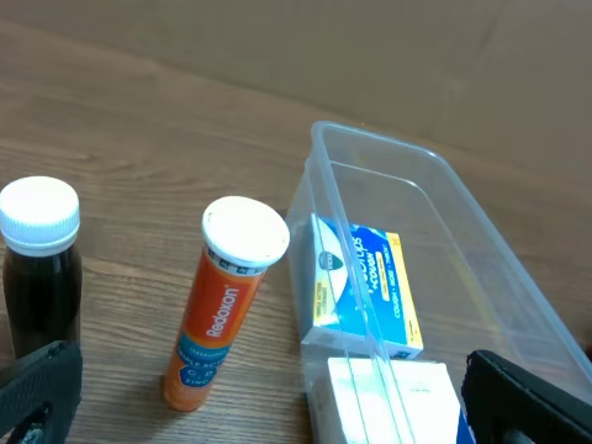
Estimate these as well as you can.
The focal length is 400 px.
<question>During a left-to-right gripper sweep in the camera's view, is the dark bottle seen at (38, 199) reached before or after the gripper's present spot?
(A) after (B) before</question>
<answer>(B)</answer>
<question>Using clock directions with 12 straight ahead, is the dark bottle seen at (38, 199) nearer 3 o'clock or 9 o'clock for someone in front of the camera facing it?
(A) 3 o'clock (B) 9 o'clock</question>
<answer>(A)</answer>
